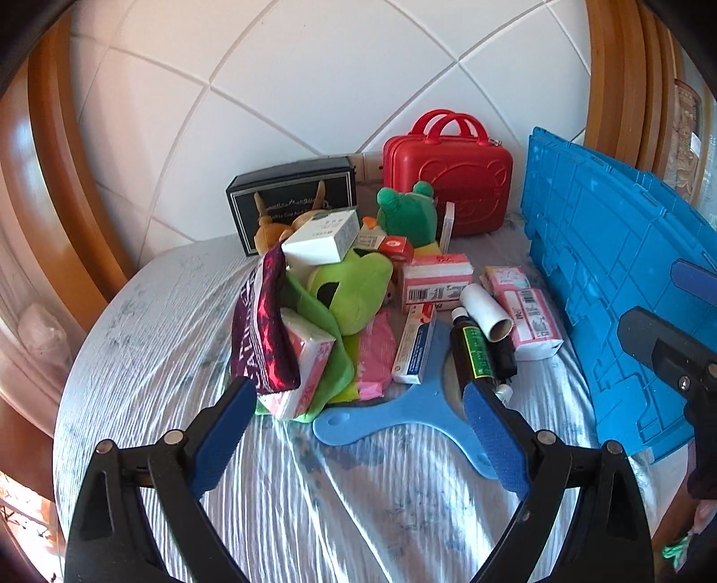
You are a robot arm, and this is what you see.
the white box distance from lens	0.305m
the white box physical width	0.102m
